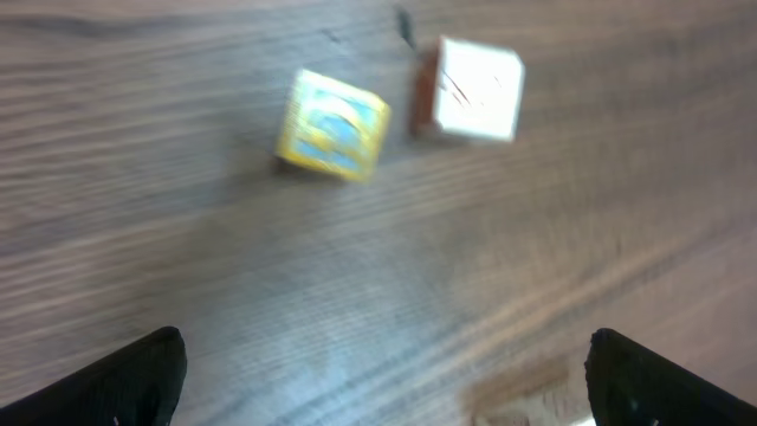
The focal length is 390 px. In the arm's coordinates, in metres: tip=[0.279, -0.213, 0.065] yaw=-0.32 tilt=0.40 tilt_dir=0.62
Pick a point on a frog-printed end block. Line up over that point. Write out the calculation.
Frog-printed end block: pixel (337, 114)
Spot straight below the gripper: (336, 268)
Gap right in the picture ≈ -0.004 m
Gap up in the picture ≈ 0.062 m
Picture right, in the arm's axes = (cos(yaw), sin(yaw)) = (cos(-0.32), sin(-0.32)) = (0.949, -0.315)
Picture up, in the arm's axes = (-sin(yaw), cos(yaw)) = (0.315, 0.949)
Move = gap right × picture right + gap up × picture up = -0.004 × (0.949, -0.315) + 0.062 × (0.315, 0.949) = (0.016, 0.060) m
Target = tip + move = (0.279, -0.213) + (0.016, 0.060) = (0.295, -0.153) m
Distance to move = √(0.016² + 0.060²) = 0.062 m
Lined up to begin with (within 0.02 m)? 0.062 ≥ 0.02, so no
